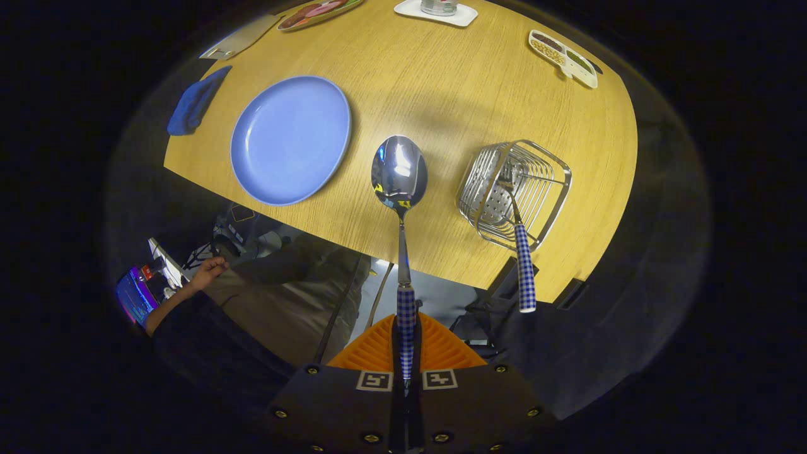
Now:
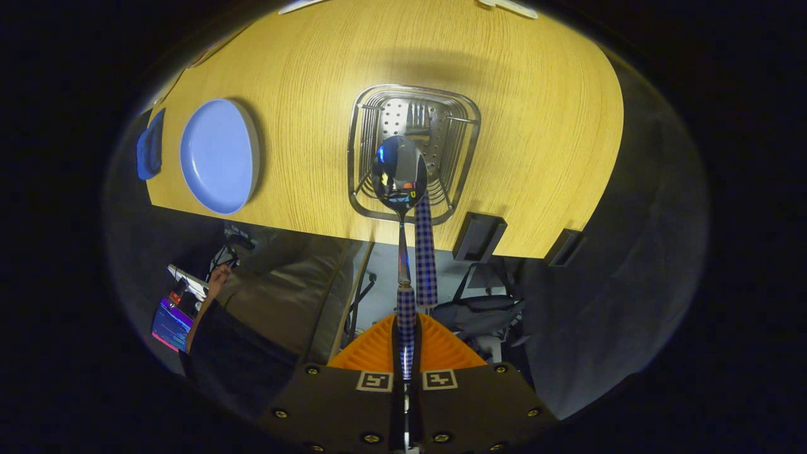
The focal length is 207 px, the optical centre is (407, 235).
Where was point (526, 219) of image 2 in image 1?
[549, 267]
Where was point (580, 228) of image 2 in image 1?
[584, 278]
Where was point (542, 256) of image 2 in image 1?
[552, 300]
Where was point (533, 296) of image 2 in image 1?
[514, 348]
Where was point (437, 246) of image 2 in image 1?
[471, 282]
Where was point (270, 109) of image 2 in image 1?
[370, 114]
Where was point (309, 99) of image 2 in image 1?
[416, 122]
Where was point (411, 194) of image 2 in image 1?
moved
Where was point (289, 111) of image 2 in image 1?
[391, 125]
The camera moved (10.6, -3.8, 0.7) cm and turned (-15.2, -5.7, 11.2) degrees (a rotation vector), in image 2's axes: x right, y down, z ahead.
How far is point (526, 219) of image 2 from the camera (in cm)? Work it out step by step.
Same point in image 1: (549, 267)
Lens distortion: too large to triangulate
Depth by eye ~ 27.0 cm
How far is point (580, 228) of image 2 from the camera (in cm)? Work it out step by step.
Same point in image 1: (584, 278)
Lens distortion: too large to triangulate
Depth by eye ~ 27.6 cm
